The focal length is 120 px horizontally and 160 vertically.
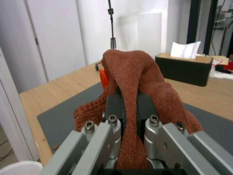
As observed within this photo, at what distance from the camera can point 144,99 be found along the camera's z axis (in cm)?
11.2

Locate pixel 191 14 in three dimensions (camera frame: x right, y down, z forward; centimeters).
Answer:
(40.3, -30.0, 63.5)

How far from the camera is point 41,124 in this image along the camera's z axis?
0.424 meters

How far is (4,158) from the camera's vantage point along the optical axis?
4.211 ft

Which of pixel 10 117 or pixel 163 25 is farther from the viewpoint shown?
pixel 10 117

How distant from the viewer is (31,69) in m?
0.988

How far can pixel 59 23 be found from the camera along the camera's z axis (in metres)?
1.026

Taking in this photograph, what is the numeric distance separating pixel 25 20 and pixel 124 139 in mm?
1161

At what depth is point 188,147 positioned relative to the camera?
0.064m

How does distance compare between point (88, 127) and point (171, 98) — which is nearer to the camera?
point (88, 127)

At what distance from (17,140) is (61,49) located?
646 mm

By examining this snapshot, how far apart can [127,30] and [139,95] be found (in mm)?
736

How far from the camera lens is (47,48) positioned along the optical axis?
1.012 m

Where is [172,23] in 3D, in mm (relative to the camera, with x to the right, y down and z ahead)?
(303, -264, 646)

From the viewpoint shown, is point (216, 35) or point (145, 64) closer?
point (145, 64)

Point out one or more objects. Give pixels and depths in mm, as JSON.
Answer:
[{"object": "tissue box", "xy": [184, 68], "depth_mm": 522}, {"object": "towel", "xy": [136, 79], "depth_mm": 121}]

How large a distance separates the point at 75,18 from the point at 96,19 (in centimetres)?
26.4

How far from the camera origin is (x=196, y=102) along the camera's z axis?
0.419m
